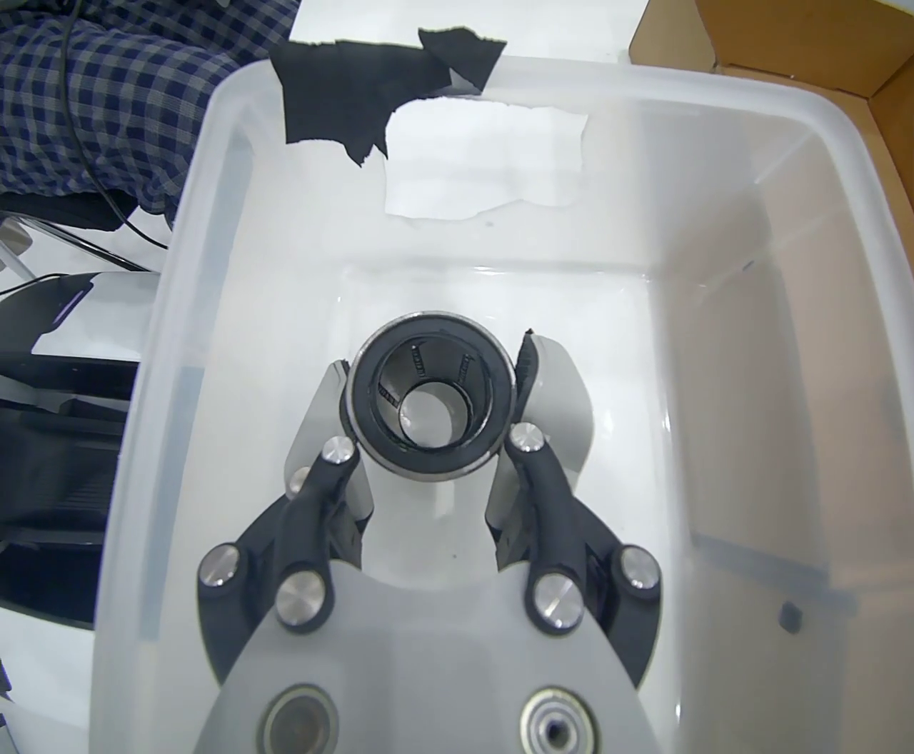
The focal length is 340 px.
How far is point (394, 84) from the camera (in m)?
0.098
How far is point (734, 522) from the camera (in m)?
0.123
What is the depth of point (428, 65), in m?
0.093
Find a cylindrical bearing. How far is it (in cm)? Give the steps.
Position in the image: (365, 403)
Edges: (346, 396), (515, 396)
Apparent size = 515 − 346 = 169 px
Real size ≈ 5.1 cm
Depth = focal length × real size / apparent size = 340 × 5.1 / 169 = 10.3 cm
